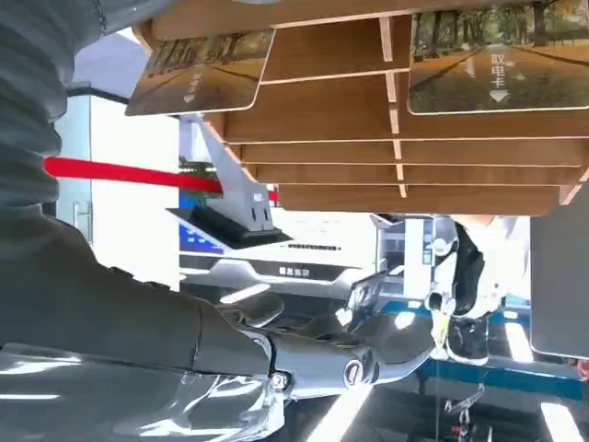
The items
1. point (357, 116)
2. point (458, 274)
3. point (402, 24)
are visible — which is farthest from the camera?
point (458, 274)

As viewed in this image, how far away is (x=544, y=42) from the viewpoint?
4.70 inches

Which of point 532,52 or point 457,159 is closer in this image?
point 532,52

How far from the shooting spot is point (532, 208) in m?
0.25

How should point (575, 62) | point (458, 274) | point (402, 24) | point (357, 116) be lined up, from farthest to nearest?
point (458, 274) → point (357, 116) → point (402, 24) → point (575, 62)

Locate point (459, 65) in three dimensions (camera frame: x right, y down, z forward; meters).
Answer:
(0.054, -0.051, 0.126)

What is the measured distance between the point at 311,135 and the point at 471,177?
10.4 centimetres

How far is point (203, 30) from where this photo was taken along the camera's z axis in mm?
167

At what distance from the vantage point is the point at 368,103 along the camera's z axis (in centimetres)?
21.8

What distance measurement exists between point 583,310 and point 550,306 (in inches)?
0.88

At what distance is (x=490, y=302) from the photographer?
1.97 meters

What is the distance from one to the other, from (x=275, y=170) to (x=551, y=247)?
0.732 ft

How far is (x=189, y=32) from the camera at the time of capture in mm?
170

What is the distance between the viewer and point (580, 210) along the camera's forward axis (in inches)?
11.56

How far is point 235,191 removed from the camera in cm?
146.5

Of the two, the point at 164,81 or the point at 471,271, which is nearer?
the point at 164,81

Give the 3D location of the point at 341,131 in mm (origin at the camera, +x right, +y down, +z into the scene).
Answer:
(27, -50, 221)

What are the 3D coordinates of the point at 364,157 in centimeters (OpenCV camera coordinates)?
(4.3, -3.8, 23.9)

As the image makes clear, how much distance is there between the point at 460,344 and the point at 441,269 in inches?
21.76

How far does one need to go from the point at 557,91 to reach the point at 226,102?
4.27 inches

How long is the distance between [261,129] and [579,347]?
0.904 feet

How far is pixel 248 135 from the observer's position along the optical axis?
0.24 m

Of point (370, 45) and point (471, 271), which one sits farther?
point (471, 271)
